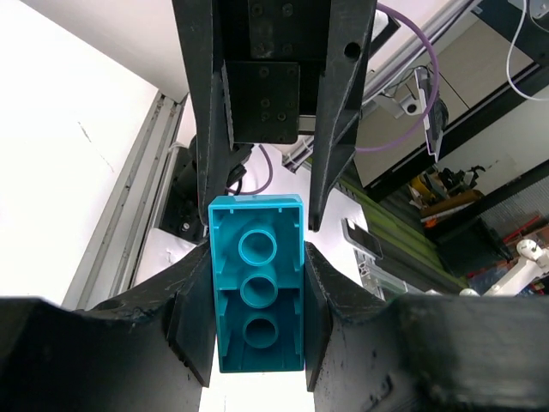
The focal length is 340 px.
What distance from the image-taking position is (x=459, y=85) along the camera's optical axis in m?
3.25

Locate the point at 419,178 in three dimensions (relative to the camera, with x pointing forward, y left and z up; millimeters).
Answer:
(4948, -2130, 444)

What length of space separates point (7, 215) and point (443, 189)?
5.18 metres

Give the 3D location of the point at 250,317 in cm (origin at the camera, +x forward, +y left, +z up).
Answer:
(11.8, 0.8, -3.8)

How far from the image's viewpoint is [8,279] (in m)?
0.34

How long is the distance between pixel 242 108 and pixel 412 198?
511.3cm

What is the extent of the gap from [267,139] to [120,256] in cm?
33.1

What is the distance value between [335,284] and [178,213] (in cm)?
46.9

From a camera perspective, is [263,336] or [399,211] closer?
[263,336]

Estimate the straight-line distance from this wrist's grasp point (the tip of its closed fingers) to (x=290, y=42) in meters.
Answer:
0.11

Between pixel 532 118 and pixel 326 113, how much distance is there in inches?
180.41

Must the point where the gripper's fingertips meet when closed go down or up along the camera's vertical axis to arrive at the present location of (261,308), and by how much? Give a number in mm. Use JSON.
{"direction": "down", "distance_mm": 19}

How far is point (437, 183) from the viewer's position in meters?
4.86

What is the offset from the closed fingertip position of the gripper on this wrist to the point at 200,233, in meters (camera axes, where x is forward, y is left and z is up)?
(0.387, 0.112, -0.021)

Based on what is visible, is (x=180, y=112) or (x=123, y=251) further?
(x=180, y=112)

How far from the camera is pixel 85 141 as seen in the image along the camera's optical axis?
503 mm

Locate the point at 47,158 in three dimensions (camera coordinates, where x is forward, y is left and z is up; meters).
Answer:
(0.445, 0.303, 0.068)

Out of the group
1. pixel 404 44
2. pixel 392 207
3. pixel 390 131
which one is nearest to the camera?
pixel 404 44

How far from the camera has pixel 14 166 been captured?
408 mm

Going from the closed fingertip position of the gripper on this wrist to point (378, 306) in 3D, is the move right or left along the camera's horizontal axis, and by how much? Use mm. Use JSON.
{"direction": "right", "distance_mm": 29}

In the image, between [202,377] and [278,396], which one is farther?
[278,396]

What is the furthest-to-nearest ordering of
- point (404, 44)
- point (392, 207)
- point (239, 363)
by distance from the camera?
1. point (392, 207)
2. point (404, 44)
3. point (239, 363)

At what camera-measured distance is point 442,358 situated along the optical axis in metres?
0.03

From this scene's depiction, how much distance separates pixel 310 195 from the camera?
149mm

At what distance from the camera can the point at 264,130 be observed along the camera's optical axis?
0.676 feet

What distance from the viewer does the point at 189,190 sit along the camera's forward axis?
1.803 ft

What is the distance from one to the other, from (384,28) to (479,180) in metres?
4.49
